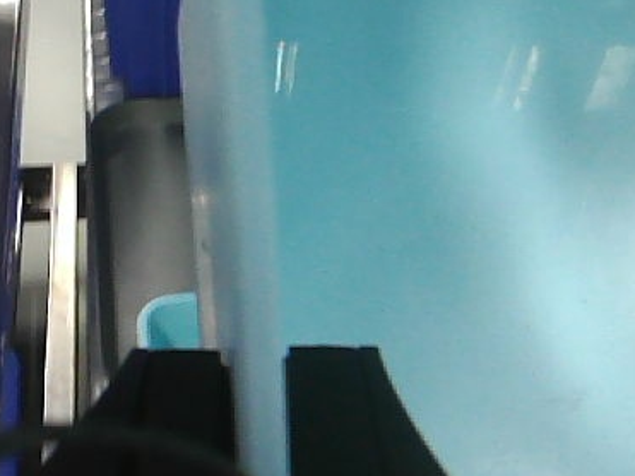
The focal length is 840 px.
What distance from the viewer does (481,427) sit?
21.2cm

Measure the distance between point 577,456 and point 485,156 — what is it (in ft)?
0.251

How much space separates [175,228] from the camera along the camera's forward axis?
0.543 meters

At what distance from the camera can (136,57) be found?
614mm

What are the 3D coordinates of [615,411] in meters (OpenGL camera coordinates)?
(0.071, -0.041, -0.217)

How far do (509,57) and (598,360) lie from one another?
83 mm

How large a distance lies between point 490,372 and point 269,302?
128mm

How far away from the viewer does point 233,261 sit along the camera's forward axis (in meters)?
0.111

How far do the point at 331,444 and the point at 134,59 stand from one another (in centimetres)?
56.2

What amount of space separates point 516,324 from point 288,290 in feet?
0.187

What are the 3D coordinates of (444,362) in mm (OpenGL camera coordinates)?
(31, -30, -217)

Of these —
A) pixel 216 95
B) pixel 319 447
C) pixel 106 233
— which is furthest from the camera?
pixel 106 233

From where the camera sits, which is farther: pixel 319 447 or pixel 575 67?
pixel 575 67

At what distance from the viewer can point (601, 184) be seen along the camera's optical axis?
0.231 m

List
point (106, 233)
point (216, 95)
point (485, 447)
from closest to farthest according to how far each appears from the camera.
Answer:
point (216, 95)
point (485, 447)
point (106, 233)

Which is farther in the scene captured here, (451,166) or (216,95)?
(451,166)

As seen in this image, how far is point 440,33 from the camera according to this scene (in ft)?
0.777

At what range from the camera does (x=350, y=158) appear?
0.756 ft

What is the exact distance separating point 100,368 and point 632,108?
337mm

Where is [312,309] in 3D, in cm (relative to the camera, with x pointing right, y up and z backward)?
(-0.1, -1.8, -21.5)

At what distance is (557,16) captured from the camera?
0.239 metres

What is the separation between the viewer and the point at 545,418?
214 mm

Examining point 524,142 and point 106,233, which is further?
point 106,233
